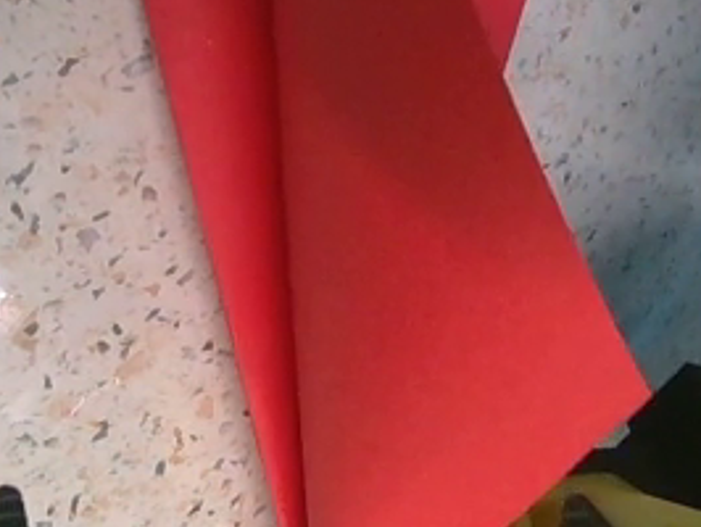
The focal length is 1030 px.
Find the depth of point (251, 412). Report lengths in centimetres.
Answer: around 17.0 centimetres
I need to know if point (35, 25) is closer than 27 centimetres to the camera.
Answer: yes
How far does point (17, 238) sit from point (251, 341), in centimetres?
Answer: around 4.5 centimetres
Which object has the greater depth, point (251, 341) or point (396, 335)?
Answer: point (251, 341)
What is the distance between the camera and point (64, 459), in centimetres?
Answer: around 15.1 centimetres
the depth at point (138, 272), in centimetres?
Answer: around 14.2 centimetres
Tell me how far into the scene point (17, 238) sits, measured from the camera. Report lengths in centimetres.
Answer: around 12.5 centimetres
